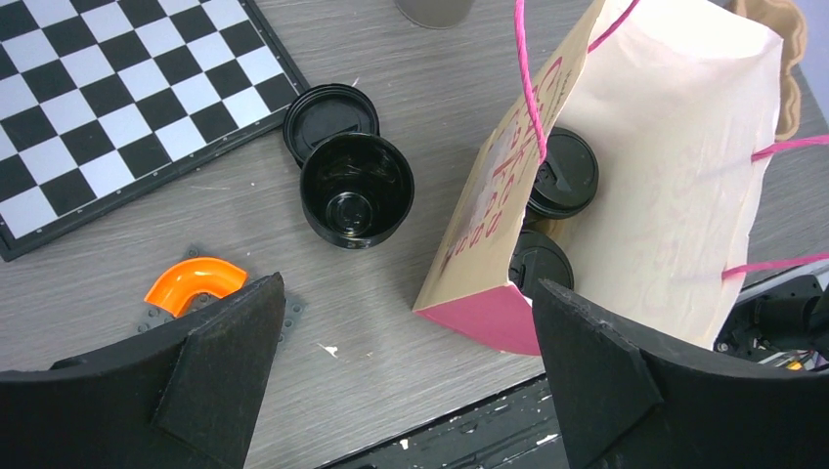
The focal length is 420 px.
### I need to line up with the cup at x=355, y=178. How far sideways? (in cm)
5.3 centimetres left or so.

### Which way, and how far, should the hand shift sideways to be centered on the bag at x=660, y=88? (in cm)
Best guess: 18.6 centimetres right.

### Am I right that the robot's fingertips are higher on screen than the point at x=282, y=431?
Yes.

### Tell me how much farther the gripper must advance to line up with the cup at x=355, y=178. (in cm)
Estimated 21.8 centimetres.

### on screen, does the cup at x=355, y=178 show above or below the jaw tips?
The cup at x=355, y=178 appears above the jaw tips in the image.

